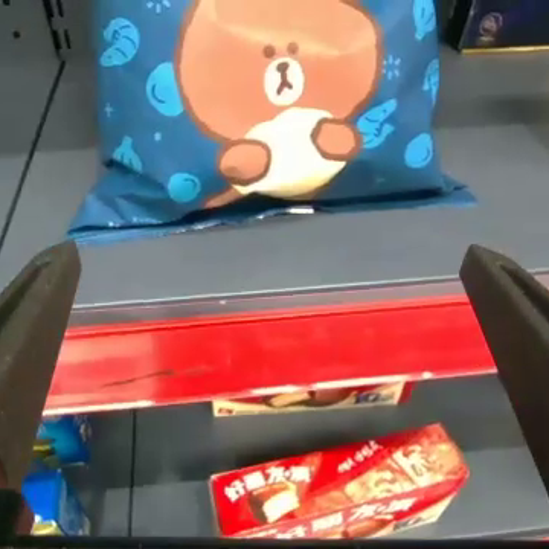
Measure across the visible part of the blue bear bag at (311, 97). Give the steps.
True span ≈ 15.9 cm
Endpoints: (100, 120), (438, 84)
Apparent span = √((438 - 100)² + (120 - 84)²) = 340 px
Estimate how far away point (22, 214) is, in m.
0.26
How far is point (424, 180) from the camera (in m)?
0.25
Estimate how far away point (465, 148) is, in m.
0.31
